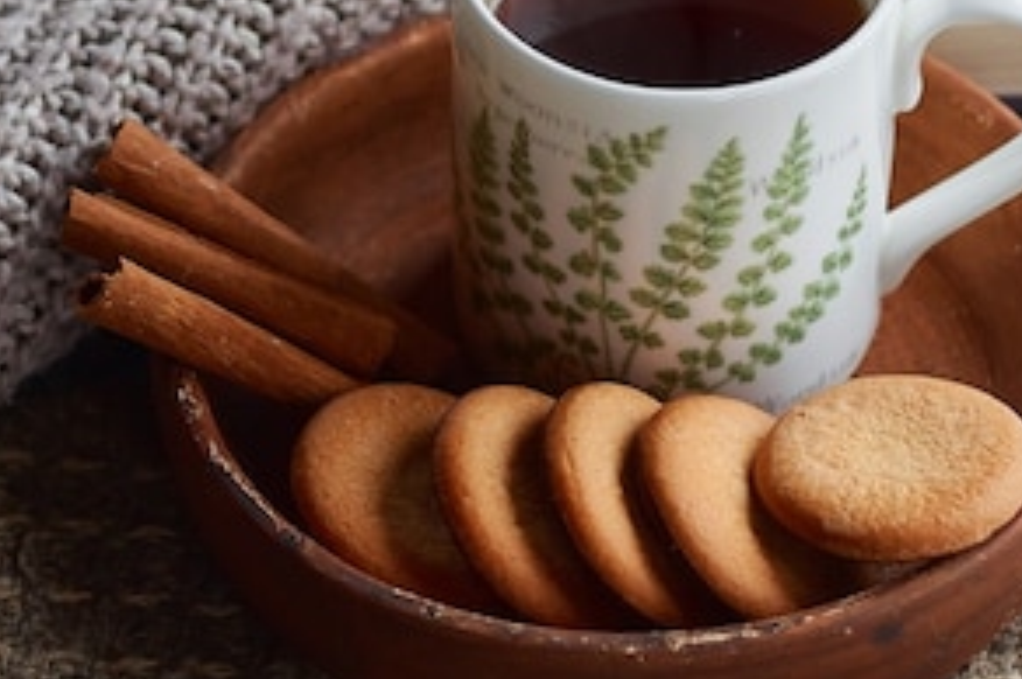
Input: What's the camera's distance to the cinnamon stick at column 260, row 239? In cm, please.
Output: 67.9 centimeters
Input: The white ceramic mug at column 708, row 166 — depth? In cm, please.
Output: 62.5 centimeters
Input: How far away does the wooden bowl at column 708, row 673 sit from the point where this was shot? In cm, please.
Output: 61.0 centimeters
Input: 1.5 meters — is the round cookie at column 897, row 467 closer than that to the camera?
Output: yes
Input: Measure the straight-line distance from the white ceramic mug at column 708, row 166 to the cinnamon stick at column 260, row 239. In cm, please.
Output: 9.5 centimeters
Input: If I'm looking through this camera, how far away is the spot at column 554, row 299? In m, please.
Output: 0.661 meters
